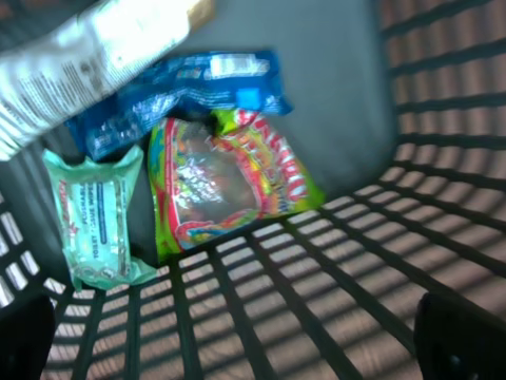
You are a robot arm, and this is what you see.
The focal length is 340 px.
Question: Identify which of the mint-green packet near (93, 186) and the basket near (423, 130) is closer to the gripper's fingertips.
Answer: mint-green packet

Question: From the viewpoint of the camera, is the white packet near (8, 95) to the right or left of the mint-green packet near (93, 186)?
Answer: left

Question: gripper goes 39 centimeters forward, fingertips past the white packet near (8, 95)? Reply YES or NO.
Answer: YES.

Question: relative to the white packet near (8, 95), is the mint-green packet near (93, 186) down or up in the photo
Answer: down

